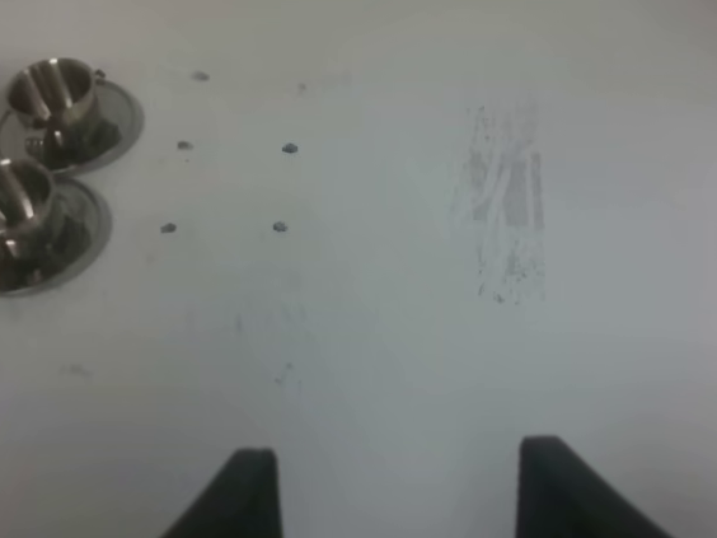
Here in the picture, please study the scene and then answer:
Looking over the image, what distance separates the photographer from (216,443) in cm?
38.0

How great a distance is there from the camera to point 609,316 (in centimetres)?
41.7

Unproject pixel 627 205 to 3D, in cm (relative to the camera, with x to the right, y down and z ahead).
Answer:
(16.2, -3.8, 46.5)

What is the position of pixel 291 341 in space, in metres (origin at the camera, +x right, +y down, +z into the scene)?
(-0.036, 0.039, 0.415)

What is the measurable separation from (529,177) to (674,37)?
0.181 m

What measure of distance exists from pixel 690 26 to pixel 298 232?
13.28 inches

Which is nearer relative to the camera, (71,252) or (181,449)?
(181,449)

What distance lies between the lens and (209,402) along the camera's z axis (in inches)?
15.55

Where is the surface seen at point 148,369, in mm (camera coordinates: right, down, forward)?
(-112, 54, 410)

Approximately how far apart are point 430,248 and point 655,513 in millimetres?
185

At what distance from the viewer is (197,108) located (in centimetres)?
54.1

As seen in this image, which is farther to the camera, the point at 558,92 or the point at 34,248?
the point at 558,92

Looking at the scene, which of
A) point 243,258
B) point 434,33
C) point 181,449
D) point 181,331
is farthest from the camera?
point 434,33

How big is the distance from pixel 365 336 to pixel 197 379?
0.092 metres

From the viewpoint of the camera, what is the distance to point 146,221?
477 mm

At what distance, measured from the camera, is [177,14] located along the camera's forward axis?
0.612m

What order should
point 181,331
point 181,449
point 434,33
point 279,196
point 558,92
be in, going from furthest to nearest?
point 434,33, point 558,92, point 279,196, point 181,331, point 181,449

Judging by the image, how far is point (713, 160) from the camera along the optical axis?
0.484 meters

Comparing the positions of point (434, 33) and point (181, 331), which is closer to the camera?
point (181, 331)

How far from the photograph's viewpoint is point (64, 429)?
39.0 centimetres

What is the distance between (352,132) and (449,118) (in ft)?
0.217

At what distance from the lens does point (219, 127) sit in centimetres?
52.7

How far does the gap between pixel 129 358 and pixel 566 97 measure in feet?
1.091
